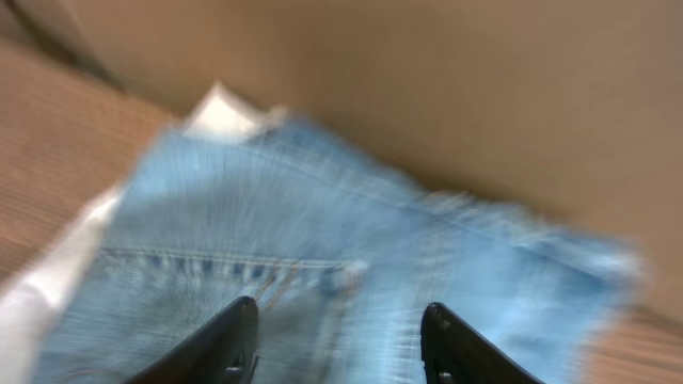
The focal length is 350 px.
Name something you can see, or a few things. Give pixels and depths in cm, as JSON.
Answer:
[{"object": "jeans", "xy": [352, 213], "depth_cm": 16.3}, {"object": "tan wall", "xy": [481, 86], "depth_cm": 14.9}, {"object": "off-white cloth", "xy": [44, 288], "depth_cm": 16.9}]

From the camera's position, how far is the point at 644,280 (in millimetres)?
233

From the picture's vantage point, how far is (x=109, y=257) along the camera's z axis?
0.483 feet

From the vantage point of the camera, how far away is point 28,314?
16.2 centimetres

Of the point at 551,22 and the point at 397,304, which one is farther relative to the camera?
the point at 397,304

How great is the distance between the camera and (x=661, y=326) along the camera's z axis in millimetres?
276

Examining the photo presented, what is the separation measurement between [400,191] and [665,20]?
0.358 ft

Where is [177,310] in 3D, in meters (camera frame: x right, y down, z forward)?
(-0.069, 0.049, 0.144)

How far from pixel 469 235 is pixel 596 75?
0.264 feet

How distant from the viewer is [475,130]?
0.17 m

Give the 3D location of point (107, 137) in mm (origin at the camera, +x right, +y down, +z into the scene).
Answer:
(-172, -41, 252)

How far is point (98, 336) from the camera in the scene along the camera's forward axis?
13.7cm

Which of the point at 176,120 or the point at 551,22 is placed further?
the point at 176,120

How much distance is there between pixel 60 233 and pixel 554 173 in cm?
29.4

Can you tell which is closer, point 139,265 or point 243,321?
point 243,321

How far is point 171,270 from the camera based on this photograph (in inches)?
5.85

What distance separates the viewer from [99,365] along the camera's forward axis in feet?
0.44
